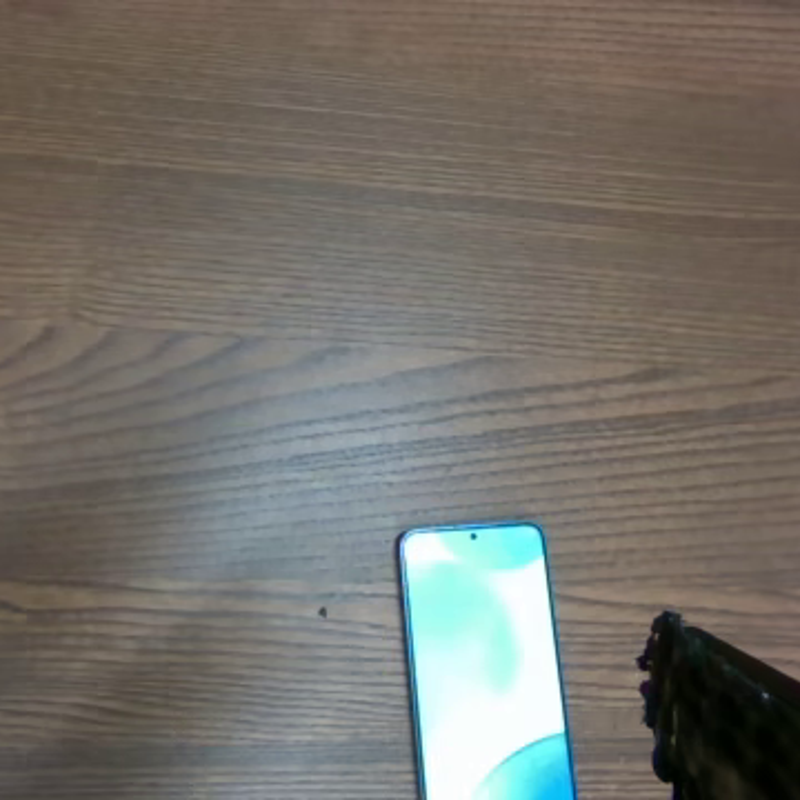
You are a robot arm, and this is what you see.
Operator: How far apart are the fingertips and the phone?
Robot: 276 millimetres
